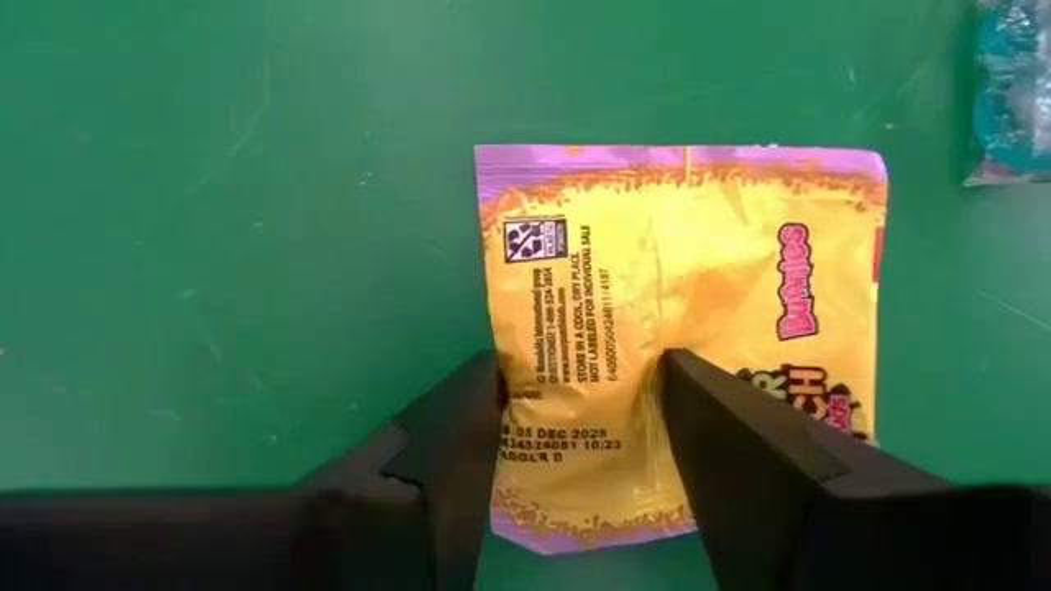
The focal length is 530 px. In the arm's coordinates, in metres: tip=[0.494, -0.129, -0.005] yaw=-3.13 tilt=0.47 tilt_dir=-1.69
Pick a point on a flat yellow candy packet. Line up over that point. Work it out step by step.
Flat yellow candy packet: pixel (674, 312)
Going straight down, the gripper lands at: (576, 381)
Gap right in the picture ≈ 0.018 m
Gap up in the picture ≈ 0.013 m
Picture right, in the arm's axes = (cos(yaw), sin(yaw)) = (cos(-3.13), sin(-3.13)) = (-1.000, -0.012)
Picture up, in the arm's axes = (-sin(yaw), cos(yaw)) = (0.012, -1.000)
Move = gap right · picture right + gap up · picture up = 0.018 · (-1.000, -0.012) + 0.013 · (0.012, -1.000) = (-0.018, -0.013) m
Target = tip + move = (0.494, -0.129) + (-0.018, -0.013) = (0.476, -0.142) m
Distance to move = √((-0.018)² + (-0.013)²) = 0.022 m
Lined up already (within 0.02 m)? 0.022 ≥ 0.02, so no
